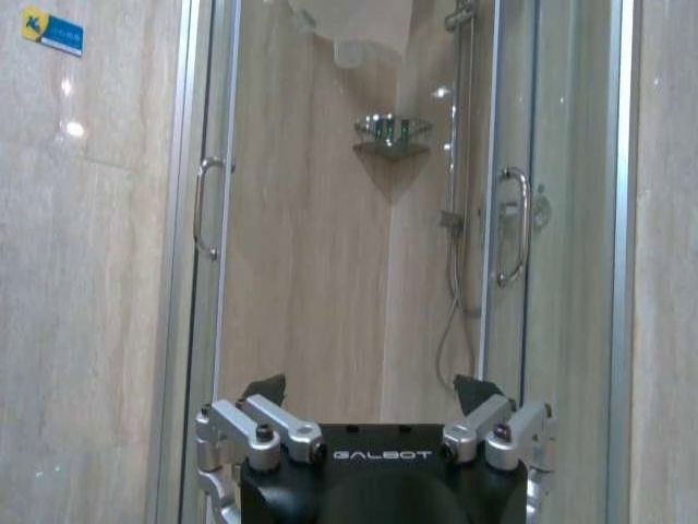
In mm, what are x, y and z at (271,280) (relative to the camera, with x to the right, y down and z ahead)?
(-275, 31, 1240)

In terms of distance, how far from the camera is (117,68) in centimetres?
99.3

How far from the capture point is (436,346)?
1235mm

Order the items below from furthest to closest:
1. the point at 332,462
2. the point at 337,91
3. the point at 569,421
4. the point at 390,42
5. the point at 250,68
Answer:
the point at 337,91 → the point at 250,68 → the point at 569,421 → the point at 390,42 → the point at 332,462

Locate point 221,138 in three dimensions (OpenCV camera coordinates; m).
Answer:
(-0.267, -0.203, 0.742)

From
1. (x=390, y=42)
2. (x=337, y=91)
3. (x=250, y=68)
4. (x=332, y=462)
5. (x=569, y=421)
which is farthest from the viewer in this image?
(x=337, y=91)

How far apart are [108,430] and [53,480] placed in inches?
5.35

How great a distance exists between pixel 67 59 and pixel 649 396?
1526 mm

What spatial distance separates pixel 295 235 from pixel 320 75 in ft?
1.53

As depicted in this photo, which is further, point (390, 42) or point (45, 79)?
point (45, 79)

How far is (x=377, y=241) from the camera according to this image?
4.817 ft

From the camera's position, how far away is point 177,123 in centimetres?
105.5

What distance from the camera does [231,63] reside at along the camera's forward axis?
72.2cm

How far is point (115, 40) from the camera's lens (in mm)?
990

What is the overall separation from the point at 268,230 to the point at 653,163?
1.05 m

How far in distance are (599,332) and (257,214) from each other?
3.323 feet

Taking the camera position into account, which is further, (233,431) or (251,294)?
(251,294)

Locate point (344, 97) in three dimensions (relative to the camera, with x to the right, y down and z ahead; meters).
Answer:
(-0.024, -0.501, 1.398)

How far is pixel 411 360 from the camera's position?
132.2 cm

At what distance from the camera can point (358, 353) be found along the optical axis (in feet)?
4.65

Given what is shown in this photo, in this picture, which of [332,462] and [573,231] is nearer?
[332,462]

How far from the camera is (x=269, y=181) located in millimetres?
1236

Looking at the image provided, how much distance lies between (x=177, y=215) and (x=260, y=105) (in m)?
0.40
